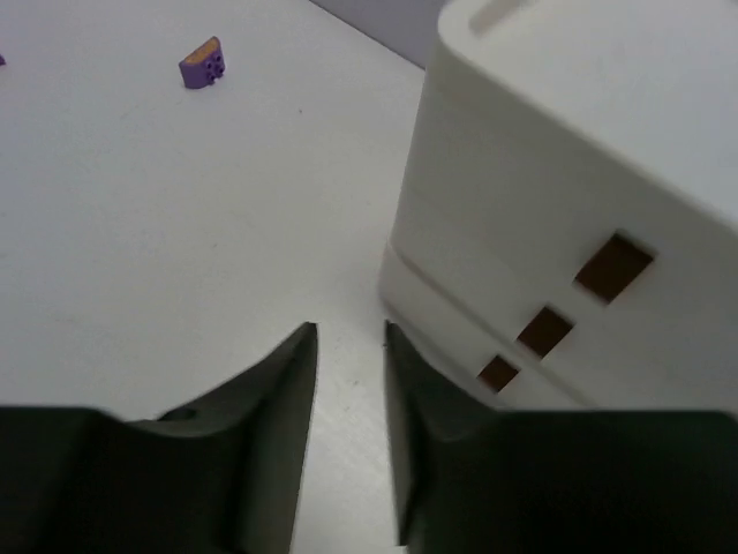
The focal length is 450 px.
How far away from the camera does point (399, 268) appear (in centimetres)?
36.3

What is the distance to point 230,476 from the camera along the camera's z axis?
2.17 inches

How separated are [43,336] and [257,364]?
14.47 inches

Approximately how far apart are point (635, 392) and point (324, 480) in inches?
8.72

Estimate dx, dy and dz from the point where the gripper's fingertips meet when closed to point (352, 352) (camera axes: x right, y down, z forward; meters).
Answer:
(-0.008, 0.043, 0.241)

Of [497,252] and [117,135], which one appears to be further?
[117,135]

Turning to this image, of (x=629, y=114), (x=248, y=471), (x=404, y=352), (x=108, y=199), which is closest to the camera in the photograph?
(x=248, y=471)

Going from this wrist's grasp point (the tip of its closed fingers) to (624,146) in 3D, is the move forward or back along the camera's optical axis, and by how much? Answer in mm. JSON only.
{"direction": "forward", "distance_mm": 40}

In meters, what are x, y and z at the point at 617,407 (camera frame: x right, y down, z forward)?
(0.156, 0.078, 0.281)

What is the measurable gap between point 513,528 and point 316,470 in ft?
1.11

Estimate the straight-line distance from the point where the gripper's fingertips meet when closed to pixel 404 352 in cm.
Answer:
3.5

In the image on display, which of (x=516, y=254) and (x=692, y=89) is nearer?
(x=692, y=89)

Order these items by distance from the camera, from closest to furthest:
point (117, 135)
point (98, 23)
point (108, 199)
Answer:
point (108, 199) → point (117, 135) → point (98, 23)

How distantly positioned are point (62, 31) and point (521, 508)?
0.74m

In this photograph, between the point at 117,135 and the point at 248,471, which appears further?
the point at 117,135

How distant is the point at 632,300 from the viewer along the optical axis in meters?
0.22

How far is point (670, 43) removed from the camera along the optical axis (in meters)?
0.23

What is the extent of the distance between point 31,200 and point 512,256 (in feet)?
1.50

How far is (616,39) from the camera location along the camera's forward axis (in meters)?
0.23

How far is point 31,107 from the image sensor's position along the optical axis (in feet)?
1.63

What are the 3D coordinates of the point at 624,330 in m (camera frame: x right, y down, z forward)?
(0.136, 0.025, 0.239)

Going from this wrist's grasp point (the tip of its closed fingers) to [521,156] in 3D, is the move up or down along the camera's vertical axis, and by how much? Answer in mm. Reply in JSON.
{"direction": "up", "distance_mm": 80}

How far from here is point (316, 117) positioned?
20.67 inches

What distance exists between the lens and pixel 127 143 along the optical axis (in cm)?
48.4

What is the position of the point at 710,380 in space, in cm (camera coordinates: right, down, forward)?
(16.8, 4.7, 22.0)

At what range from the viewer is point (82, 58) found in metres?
0.54

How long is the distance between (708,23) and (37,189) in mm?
556
